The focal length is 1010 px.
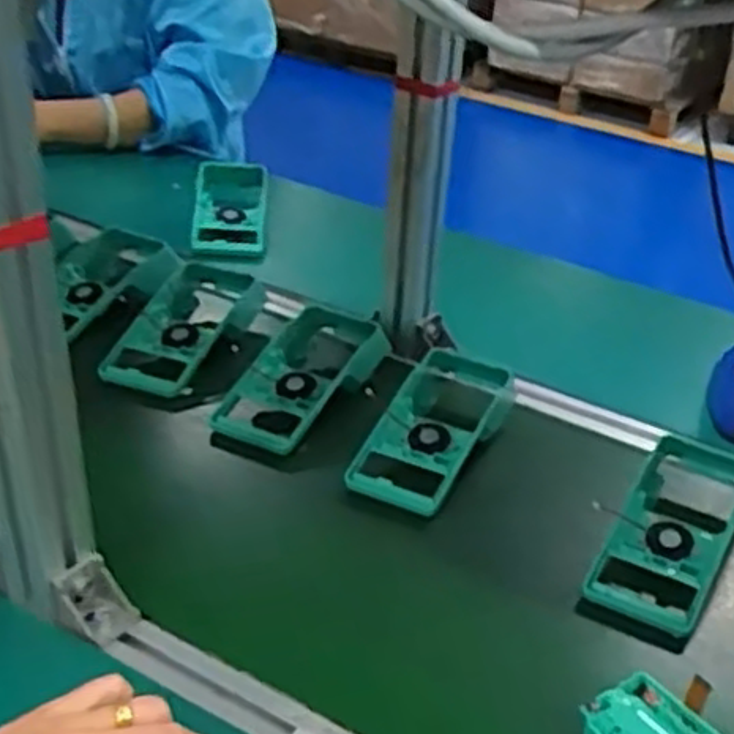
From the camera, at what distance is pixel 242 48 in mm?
1411

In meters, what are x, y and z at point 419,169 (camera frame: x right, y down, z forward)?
(0.048, -0.179, 0.930)

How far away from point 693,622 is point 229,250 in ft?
2.205

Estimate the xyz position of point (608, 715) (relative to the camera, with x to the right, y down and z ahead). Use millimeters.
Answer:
(138, 200, 557)

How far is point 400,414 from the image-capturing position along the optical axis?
0.854 metres

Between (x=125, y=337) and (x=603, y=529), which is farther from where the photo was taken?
(x=125, y=337)

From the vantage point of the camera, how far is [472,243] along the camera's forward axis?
1274 millimetres

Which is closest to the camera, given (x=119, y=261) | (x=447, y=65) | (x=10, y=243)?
(x=10, y=243)

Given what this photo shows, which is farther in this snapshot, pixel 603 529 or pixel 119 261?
pixel 119 261

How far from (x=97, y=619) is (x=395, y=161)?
0.511m

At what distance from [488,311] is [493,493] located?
0.527 m

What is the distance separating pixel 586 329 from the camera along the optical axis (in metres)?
1.336

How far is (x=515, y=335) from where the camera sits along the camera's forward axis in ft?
4.331

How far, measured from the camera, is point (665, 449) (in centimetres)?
81.7

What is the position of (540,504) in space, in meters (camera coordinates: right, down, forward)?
(0.137, 0.108, 0.779)

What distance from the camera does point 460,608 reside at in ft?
2.319

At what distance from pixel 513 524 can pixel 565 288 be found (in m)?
0.608

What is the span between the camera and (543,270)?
1310mm

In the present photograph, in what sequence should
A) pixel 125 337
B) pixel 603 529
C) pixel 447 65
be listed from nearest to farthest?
1. pixel 603 529
2. pixel 447 65
3. pixel 125 337

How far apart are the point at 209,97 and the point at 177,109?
0.167ft

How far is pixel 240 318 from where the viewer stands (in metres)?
1.024

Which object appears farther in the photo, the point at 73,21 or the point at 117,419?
the point at 73,21

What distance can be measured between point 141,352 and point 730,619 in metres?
0.550
